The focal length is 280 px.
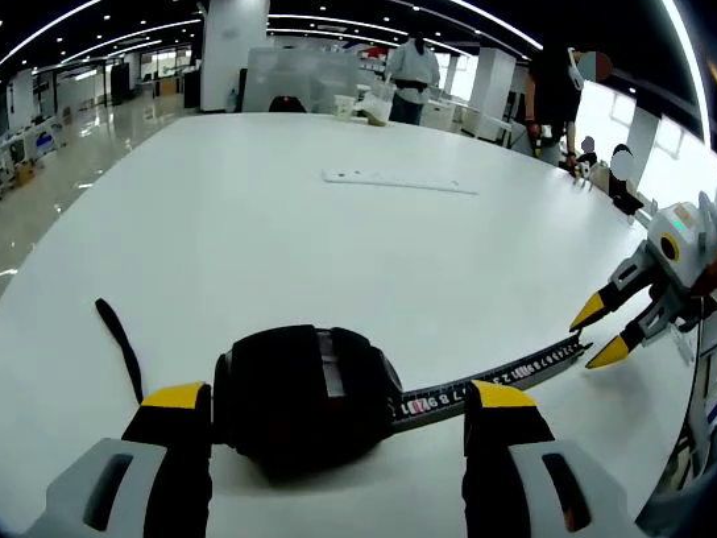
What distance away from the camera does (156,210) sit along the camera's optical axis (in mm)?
297

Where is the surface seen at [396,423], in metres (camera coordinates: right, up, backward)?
(0.024, -0.098, -0.156)

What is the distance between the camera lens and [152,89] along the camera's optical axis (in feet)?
10.853

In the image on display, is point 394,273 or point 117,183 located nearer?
point 394,273

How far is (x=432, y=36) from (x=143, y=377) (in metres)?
7.437

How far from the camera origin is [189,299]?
20.8cm

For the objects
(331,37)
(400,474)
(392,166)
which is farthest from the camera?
(331,37)

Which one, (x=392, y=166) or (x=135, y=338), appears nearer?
(x=135, y=338)

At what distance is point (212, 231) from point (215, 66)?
5.080 meters

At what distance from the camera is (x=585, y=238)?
1.621ft

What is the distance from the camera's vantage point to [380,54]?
5.052 m

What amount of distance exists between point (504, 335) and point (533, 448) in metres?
0.202

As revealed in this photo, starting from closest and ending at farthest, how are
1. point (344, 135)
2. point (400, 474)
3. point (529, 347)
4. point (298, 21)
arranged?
point (400, 474) < point (529, 347) < point (344, 135) < point (298, 21)

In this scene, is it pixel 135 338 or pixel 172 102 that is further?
pixel 172 102

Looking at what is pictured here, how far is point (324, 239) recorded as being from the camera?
1.001 feet

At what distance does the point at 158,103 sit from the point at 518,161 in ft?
18.234

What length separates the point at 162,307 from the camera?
0.638ft

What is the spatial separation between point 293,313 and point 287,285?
1.27 inches

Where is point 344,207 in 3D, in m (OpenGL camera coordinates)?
(-0.018, 0.082, -0.367)

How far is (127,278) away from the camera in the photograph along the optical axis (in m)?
0.206

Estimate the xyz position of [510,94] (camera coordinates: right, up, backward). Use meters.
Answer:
(3.670, 4.064, -4.911)

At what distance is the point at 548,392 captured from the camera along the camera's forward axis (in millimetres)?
190

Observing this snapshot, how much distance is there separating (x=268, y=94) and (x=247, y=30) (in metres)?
4.361
